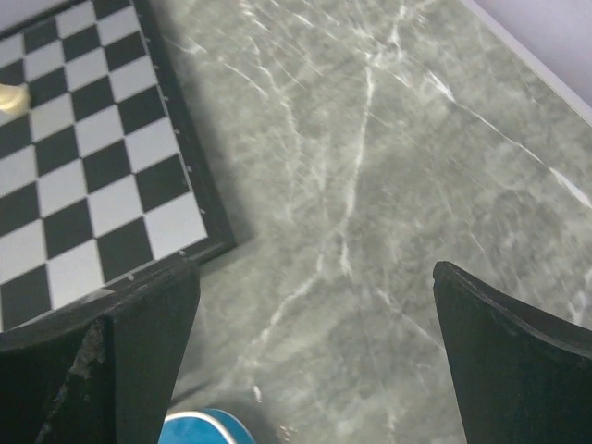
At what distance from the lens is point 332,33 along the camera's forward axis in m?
0.325

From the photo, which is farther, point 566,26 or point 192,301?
point 566,26

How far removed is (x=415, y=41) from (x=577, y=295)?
0.213 m

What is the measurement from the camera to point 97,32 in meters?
0.366

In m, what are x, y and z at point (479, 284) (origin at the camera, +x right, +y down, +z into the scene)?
(0.054, 0.018, 0.114)

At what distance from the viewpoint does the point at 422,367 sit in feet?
0.695

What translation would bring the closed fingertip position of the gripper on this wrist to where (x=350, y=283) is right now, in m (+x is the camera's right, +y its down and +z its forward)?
(0.026, 0.019, 0.092)

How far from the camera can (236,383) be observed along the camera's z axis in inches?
9.26

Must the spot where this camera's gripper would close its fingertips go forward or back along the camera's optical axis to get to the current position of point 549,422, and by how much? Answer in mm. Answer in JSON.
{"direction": "back", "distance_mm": 82}

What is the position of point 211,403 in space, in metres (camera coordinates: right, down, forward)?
(-0.048, 0.104, 0.234)

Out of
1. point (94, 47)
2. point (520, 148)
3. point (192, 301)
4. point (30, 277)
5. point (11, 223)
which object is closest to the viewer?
point (192, 301)

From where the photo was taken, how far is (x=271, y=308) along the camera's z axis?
0.247 metres

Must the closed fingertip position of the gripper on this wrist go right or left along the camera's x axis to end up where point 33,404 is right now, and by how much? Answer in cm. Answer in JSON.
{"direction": "left", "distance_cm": 5.1}

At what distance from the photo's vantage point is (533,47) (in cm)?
29.5

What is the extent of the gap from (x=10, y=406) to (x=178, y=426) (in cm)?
15.9

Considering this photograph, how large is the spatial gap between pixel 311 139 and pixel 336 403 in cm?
17.5

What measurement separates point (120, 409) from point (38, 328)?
0.027 metres

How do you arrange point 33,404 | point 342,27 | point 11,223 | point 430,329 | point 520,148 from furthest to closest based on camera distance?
point 342,27
point 11,223
point 520,148
point 430,329
point 33,404

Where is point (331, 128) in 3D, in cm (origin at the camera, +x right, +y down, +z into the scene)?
(2.6, -6.8, 28.8)

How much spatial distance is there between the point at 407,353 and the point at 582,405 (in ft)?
0.545

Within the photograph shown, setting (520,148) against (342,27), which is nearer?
(520,148)

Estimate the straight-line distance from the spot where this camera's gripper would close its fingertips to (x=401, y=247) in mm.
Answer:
109

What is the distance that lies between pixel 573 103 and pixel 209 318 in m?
0.274

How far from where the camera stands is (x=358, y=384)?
0.713 ft

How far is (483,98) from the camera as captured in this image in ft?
0.875

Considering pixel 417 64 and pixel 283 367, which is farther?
pixel 417 64

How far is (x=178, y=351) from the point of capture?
0.132 meters
